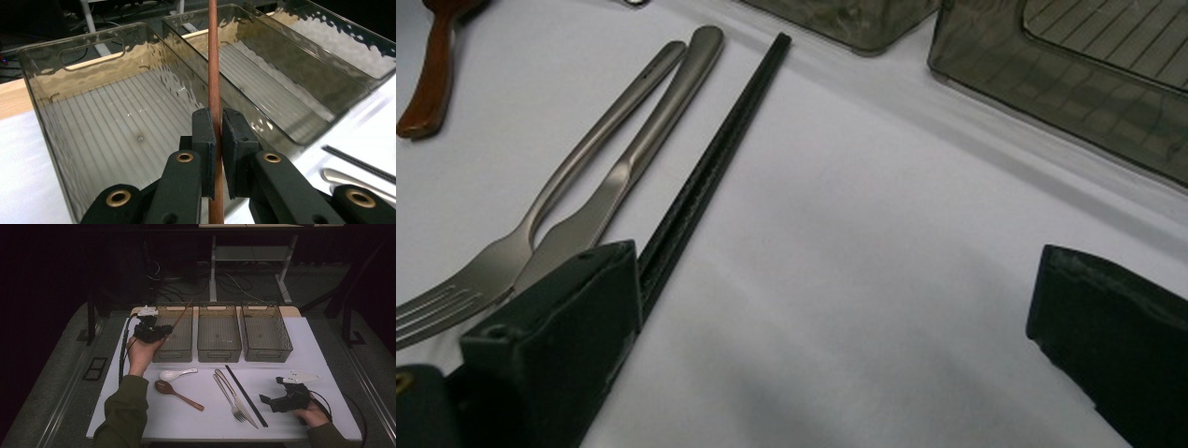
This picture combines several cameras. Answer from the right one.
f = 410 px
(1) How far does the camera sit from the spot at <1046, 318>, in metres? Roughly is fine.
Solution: 0.08 m
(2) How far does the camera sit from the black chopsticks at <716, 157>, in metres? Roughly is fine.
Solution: 0.17 m
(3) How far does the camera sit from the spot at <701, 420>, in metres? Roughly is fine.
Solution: 0.11 m
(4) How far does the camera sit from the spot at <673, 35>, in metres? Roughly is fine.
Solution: 0.23 m
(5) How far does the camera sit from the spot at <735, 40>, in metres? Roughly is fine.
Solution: 0.22 m
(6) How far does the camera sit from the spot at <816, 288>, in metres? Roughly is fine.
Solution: 0.13 m
